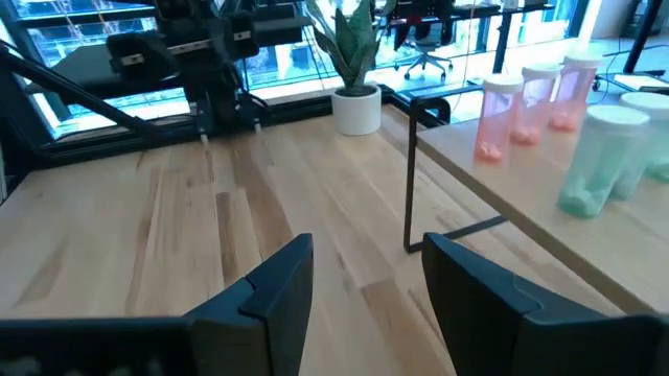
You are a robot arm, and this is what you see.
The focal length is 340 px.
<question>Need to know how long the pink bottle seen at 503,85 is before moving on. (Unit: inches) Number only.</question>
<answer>2.5</answer>
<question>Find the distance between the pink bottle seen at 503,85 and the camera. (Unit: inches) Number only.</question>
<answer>9.0</answer>
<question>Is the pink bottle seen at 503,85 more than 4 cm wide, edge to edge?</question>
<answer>no</answer>
